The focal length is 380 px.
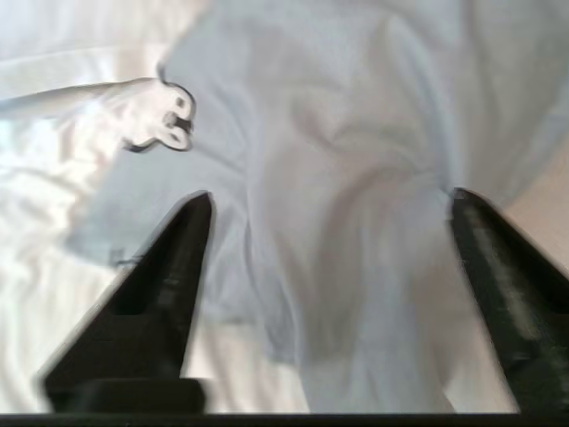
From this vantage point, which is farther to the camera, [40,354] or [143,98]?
[143,98]

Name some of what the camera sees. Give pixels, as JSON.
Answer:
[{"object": "creased pillow case", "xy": [338, 118]}]

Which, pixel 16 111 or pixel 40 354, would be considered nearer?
pixel 40 354

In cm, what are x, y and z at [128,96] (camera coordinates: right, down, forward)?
(-22.6, -16.9, 56.5)

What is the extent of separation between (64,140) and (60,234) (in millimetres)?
159

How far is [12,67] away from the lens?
21.16 inches

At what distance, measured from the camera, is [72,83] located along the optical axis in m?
0.561

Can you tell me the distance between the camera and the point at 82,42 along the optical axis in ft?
1.759

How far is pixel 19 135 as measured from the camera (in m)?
0.562

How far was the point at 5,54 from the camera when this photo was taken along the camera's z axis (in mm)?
529

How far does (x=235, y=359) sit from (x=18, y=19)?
524mm

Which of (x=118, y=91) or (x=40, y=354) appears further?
(x=118, y=91)

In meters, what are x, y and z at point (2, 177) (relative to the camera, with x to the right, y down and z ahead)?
(-0.375, -0.049, 0.523)

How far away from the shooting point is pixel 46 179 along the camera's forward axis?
1.655 ft

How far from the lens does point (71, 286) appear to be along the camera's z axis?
40.8cm

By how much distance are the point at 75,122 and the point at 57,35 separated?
11.5 cm

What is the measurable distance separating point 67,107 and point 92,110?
0.047m

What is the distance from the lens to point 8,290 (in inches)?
16.66
